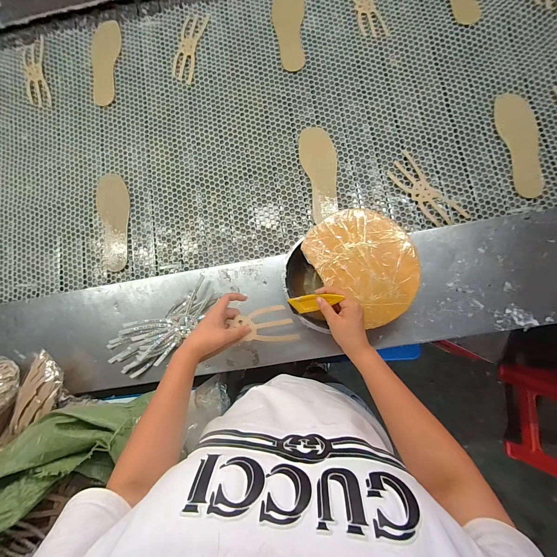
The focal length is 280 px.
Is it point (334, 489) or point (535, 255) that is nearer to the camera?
point (334, 489)

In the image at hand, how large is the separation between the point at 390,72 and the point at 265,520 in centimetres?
93.0

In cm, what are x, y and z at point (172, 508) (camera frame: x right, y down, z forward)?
(-7.7, 16.8, 20.4)

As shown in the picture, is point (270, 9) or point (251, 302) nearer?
point (251, 302)

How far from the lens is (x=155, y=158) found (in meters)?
0.752

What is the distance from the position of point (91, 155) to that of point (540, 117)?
45.41 inches

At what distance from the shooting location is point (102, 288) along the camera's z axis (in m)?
0.686

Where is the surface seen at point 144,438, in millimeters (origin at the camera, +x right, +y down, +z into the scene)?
(-193, 231, 402)

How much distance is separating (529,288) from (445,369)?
78.8 centimetres

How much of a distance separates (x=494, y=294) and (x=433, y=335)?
0.161 m

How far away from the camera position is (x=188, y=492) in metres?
0.212

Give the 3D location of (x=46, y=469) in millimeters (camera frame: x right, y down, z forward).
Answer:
(-401, 331, 482)

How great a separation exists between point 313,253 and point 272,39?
2.101 ft

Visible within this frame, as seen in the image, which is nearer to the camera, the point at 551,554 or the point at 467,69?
the point at 467,69

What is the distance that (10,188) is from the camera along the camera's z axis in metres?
0.785

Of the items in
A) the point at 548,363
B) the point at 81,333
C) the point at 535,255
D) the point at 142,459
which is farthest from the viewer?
the point at 548,363

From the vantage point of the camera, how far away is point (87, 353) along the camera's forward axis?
665 mm

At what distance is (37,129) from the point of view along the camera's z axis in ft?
2.598

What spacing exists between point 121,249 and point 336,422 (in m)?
0.661

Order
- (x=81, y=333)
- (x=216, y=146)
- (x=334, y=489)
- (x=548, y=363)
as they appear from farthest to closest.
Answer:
(x=548, y=363) > (x=216, y=146) > (x=81, y=333) > (x=334, y=489)

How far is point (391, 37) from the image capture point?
0.731m

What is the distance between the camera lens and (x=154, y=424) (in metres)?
0.414

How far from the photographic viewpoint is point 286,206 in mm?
701
